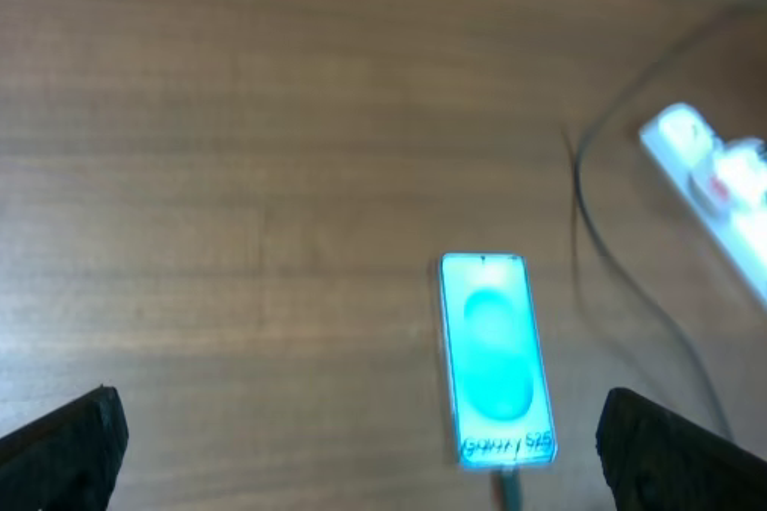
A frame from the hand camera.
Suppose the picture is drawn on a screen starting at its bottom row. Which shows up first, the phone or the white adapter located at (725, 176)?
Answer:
the phone
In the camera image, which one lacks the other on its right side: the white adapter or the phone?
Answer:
the white adapter
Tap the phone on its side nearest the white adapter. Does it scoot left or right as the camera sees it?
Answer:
left
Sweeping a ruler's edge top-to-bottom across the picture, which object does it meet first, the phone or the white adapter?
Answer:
the white adapter
